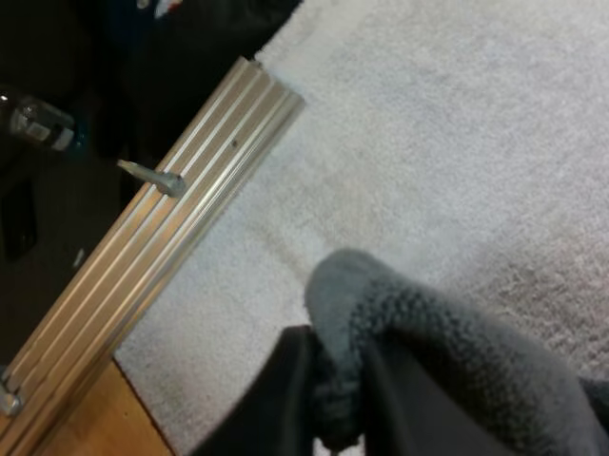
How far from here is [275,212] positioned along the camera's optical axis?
407 mm

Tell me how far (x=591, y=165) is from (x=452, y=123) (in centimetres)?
8.5

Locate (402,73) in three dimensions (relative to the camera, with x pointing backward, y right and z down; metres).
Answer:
(-0.391, 0.062, -0.110)

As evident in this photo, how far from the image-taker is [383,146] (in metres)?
0.38

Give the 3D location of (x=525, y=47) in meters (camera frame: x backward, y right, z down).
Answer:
(-0.353, 0.129, -0.114)

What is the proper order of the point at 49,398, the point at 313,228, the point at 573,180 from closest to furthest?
the point at 573,180
the point at 313,228
the point at 49,398

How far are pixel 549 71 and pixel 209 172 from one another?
0.24m

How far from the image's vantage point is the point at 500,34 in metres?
0.36

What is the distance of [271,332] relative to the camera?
0.38m

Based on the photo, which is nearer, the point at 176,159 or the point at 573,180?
the point at 573,180

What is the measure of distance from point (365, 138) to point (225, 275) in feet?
0.45

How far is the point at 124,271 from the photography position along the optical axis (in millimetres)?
454

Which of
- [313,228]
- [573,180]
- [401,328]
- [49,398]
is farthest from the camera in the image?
[49,398]

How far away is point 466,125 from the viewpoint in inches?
14.00

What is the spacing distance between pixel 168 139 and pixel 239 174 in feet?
0.29

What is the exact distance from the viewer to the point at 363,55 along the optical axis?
16.26 inches

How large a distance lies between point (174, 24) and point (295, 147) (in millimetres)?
194

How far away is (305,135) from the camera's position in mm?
415

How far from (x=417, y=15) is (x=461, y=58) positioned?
0.05 m

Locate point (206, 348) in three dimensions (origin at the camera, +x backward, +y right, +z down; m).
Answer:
(-0.399, -0.072, 0.077)

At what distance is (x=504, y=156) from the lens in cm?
33.8

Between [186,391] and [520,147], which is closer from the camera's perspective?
[520,147]

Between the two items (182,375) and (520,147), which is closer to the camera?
(520,147)
